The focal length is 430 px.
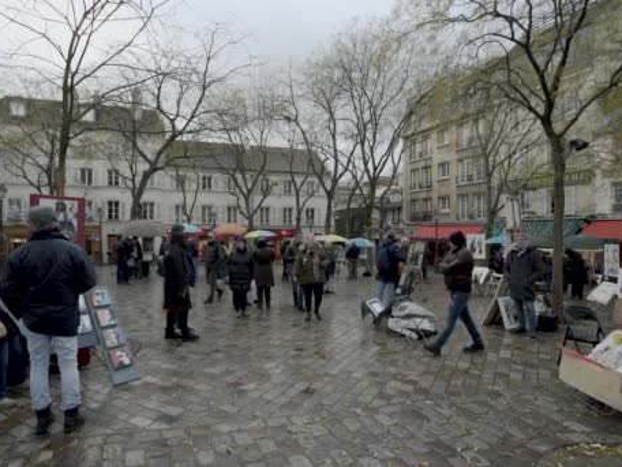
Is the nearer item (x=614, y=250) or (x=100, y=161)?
(x=614, y=250)

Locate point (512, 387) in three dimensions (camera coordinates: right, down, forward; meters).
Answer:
(2.22, 1.71, 5.07)

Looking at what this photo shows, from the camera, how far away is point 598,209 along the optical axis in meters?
25.1

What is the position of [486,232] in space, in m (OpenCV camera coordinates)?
(8.77, -0.04, 22.89)

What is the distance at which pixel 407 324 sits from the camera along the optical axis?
748cm

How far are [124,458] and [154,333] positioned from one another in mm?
4356

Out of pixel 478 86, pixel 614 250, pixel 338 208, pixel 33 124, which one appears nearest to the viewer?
pixel 478 86

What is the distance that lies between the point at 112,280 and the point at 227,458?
53.5ft

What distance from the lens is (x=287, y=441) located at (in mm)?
3497

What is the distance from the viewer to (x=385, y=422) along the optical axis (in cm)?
395

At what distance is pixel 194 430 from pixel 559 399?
3698 millimetres

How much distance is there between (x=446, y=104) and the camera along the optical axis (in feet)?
31.3

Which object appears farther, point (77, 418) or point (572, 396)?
point (572, 396)

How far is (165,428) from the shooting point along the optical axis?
3610 mm

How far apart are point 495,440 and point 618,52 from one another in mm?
8676

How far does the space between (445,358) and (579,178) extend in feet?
75.4

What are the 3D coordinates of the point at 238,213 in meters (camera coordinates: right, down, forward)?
(-7.63, -2.06, 44.50)

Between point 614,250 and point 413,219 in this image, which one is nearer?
point 614,250

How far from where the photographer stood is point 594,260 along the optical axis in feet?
67.3

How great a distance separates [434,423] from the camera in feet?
13.0

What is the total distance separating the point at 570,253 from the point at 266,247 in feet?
33.4

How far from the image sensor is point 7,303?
11.1 ft

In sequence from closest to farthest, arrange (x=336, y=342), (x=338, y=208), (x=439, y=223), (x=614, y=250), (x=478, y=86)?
(x=336, y=342)
(x=478, y=86)
(x=614, y=250)
(x=439, y=223)
(x=338, y=208)
